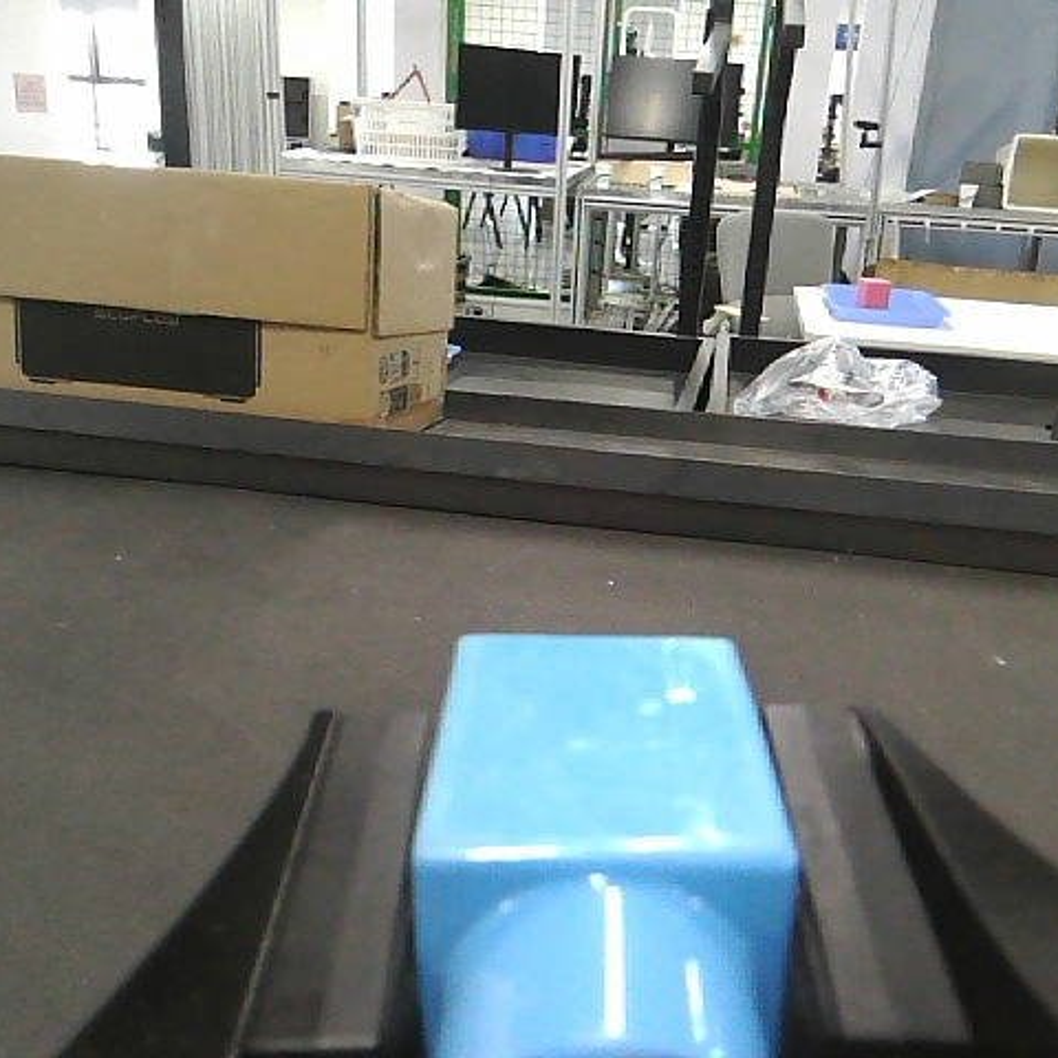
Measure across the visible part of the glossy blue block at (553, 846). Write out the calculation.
True span ≈ 2.9 cm
Opposite edges: (413, 846), (796, 846)
Apparent span = 796 - 413 = 383 px
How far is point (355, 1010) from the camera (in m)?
0.07
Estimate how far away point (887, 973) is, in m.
0.08
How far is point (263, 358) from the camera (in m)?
1.00
